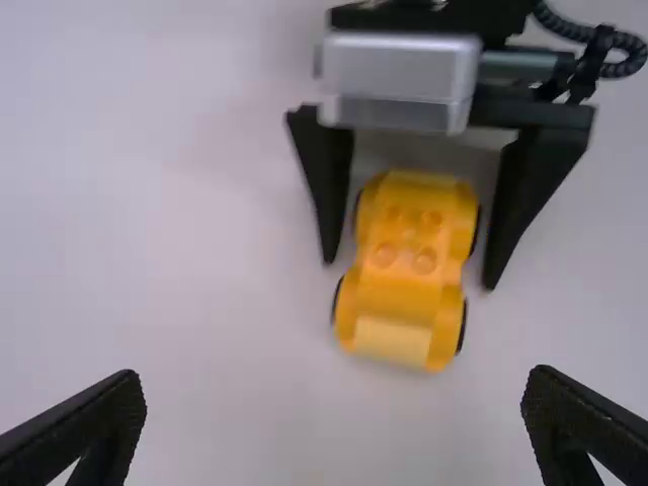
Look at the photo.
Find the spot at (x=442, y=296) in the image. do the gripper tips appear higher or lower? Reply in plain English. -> In the image, the gripper tips appear lower than the spot at (x=442, y=296).
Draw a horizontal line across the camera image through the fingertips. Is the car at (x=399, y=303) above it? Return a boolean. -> True.
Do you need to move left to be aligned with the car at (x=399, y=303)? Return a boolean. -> False
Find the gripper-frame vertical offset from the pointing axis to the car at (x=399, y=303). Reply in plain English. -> In the end effector's frame, the vertical correction needed to align with the car at (x=399, y=303) is 2.1 cm down.
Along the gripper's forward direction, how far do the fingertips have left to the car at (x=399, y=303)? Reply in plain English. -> The forward distance from the fingertips along the approach axis to the car at (x=399, y=303) is 6.8 cm.
